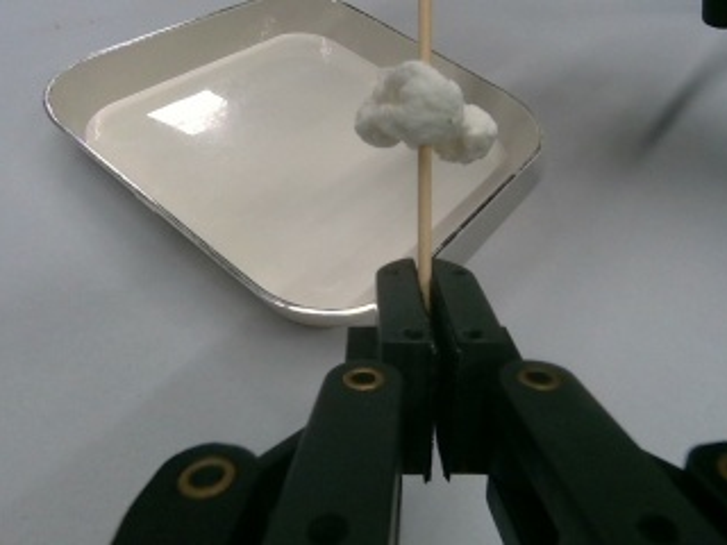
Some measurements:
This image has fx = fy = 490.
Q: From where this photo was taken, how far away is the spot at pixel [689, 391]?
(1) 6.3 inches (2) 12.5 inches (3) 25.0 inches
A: (1)
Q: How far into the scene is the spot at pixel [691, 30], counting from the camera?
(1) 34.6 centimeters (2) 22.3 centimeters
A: (1)
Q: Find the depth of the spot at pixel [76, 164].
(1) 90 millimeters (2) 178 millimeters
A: (2)
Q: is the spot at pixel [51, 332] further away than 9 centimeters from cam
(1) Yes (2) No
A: (1)
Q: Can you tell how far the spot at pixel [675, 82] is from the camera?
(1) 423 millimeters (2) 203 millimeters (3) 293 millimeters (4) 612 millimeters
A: (3)
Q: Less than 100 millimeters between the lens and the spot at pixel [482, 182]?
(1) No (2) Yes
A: (1)
